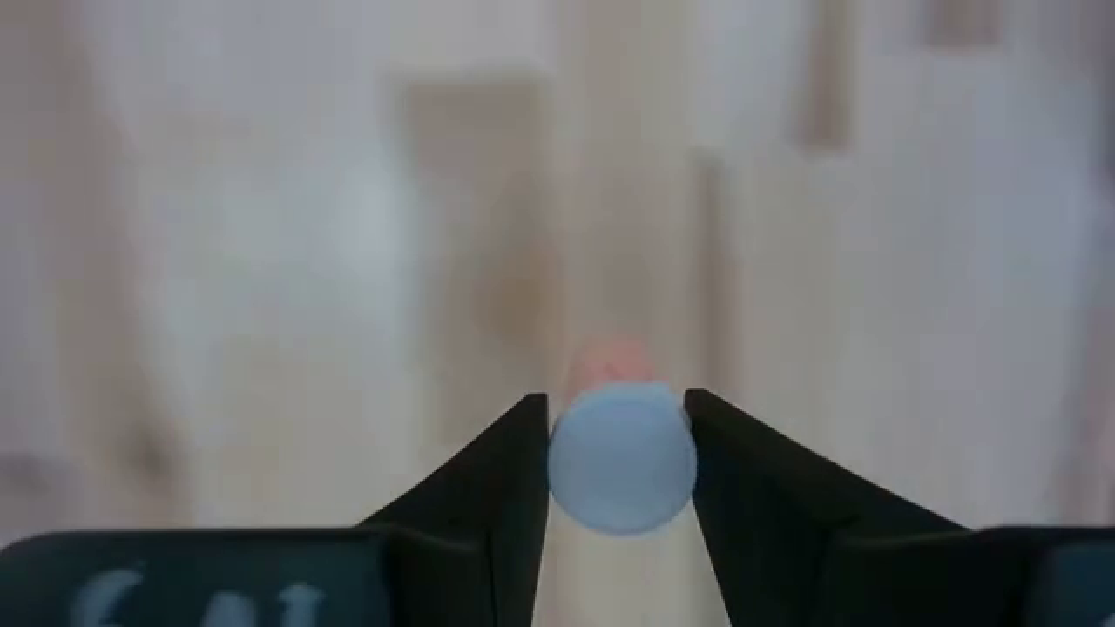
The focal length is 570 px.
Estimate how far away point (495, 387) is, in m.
0.186
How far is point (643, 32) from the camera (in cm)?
16.3
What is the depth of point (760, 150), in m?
0.169
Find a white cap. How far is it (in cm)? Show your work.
Pixel: (621, 457)
Edges: (622, 382), (622, 533)
Apparent span = 533 - 382 = 151 px
True span ≈ 2.5 cm
Depth = focal length · true span / apparent span = 570 · 2.5 / 151 = 9.4 cm
